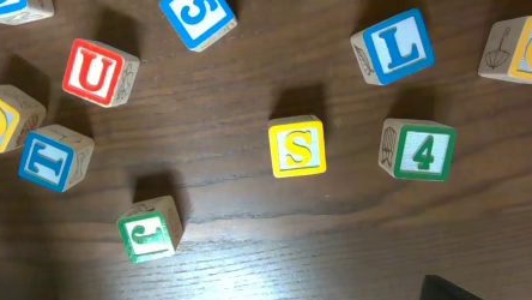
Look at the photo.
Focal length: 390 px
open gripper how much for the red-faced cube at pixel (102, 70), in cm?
3.7 cm
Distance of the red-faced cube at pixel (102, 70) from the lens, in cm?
21.6 cm
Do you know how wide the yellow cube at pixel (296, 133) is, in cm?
2.9 cm
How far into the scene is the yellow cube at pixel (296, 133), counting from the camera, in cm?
21.6 cm
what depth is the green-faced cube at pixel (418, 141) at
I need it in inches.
8.3 in
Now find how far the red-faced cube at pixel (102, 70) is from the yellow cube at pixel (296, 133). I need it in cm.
11.4 cm
